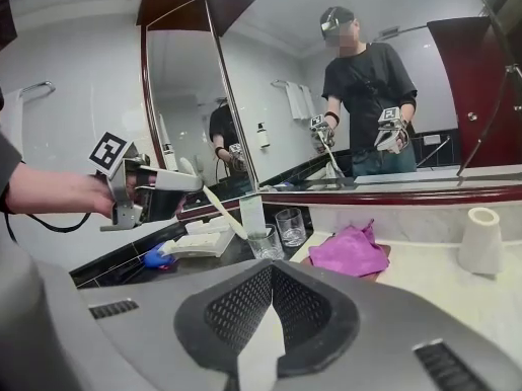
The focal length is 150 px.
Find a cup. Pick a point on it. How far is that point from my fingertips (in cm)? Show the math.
Where the fingertips would meet: at (265, 254), depth ~ 10.7 cm
Cup: at (267, 247), depth ~ 35.1 cm
Ahead = object depth - fingertip depth = 35.1 - 10.7 = 24.4 cm
Right of the fingertips ~ -1.1 cm
Down from the fingertips ~ 10.4 cm
Total distance = sqrt(ahead**2 + right**2 + down**2) = sqrt(24.4**2 + (-1.1)**2 + 10.4**2) = 26.5 cm
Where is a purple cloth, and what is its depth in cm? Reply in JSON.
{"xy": [352, 252], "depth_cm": 29.6}
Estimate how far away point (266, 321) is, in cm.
21.6
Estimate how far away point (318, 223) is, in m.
0.442
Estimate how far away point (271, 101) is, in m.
1.145
